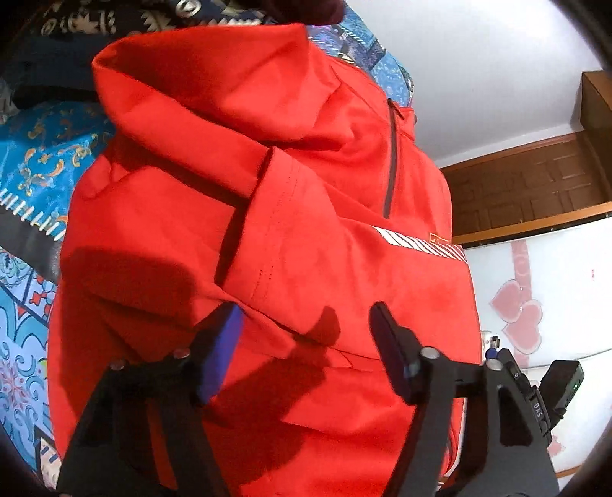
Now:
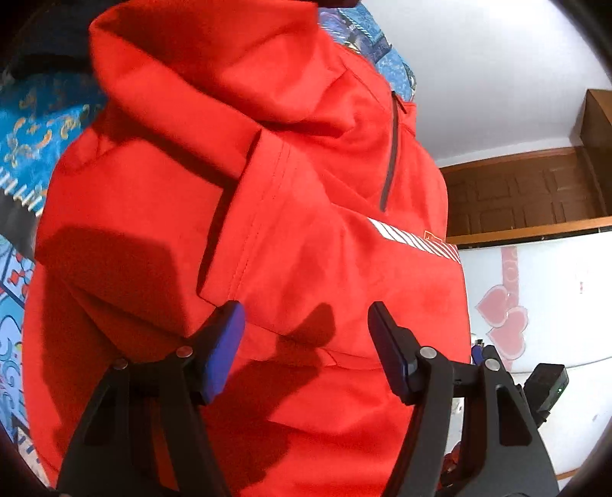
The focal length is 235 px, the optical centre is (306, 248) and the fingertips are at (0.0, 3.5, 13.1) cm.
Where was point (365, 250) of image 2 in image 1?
[371, 257]
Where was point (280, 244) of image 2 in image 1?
[290, 255]
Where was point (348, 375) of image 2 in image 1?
[361, 377]
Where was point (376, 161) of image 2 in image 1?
[376, 169]
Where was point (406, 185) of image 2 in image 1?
[408, 191]
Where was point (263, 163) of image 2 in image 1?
[273, 181]
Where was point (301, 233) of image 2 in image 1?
[310, 245]
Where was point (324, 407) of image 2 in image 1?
[337, 408]
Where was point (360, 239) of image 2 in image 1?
[366, 246]
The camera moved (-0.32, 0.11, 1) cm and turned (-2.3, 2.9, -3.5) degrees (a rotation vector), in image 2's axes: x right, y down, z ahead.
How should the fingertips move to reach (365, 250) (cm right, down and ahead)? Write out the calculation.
Same point in image 1: (371, 257)
Lens distortion: small
With the camera's turn undone = (371, 257) rotated by (2.3, -2.9, 3.5) degrees = (358, 251)
Shift in x = 358 - 365 = -7 px, too small to triangulate
Depth by eye: about 18.1 cm
Right of the camera = (x - centre x) * depth / focal length = (365 - 306) * 18.1 / 235 = 4.5 cm
Down from the camera = (y - centre y) * depth / focal length = (250 - 248) * 18.1 / 235 = 0.2 cm
From the fingertips = (right, down, depth) - fingertips = (4.5, 0.2, 18.1) - (0.0, 3.5, 13.1) = (4.5, -3.3, 5.0) cm
Between the fingers? no
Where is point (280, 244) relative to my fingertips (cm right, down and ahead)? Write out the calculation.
Same point in image 1: (290, 255)
Lens distortion: small
With the camera's turn undone = (290, 255) rotated by (2.3, -2.9, 3.5) degrees = (278, 244)
Shift in x = 278 - 280 = -2 px, too small to triangulate
Depth by eye: about 13.0 cm
Right of the camera = (x - centre x) * depth / focal length = (280 - 306) * 13.0 / 235 = -1.4 cm
Down from the camera = (y - centre y) * depth / focal length = (244 - 248) * 13.0 / 235 = -0.2 cm
From the fingertips = (right, down, depth) - fingertips = (-1.4, -0.2, 13.0) - (0.0, 3.5, 13.1) = (-1.4, -3.7, -0.1) cm
Between the fingers? no
